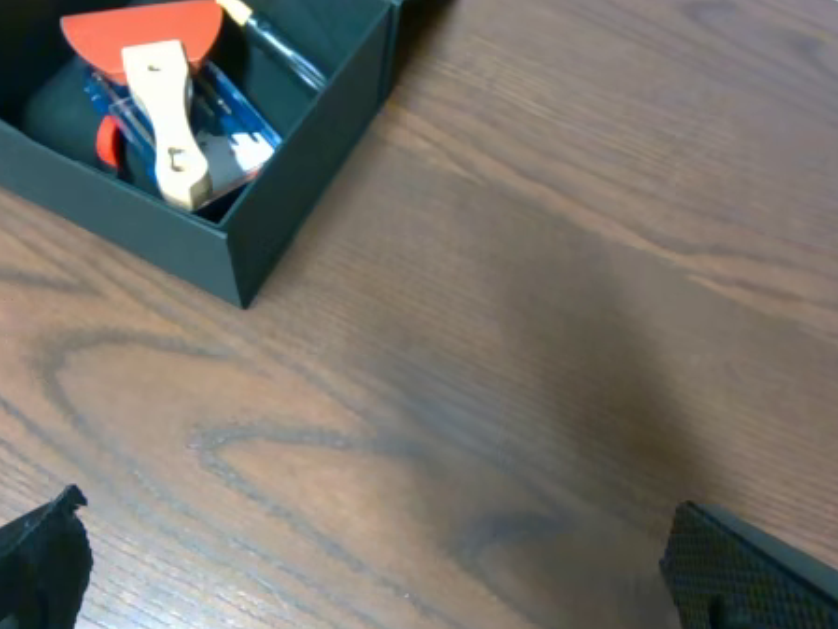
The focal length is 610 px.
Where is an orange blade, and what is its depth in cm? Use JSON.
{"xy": [101, 32], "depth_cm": 34.4}
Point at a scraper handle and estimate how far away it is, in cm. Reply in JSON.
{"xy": [155, 60], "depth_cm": 33.5}
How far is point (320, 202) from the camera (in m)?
0.374
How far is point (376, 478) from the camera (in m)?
0.309
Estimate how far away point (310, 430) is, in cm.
31.6
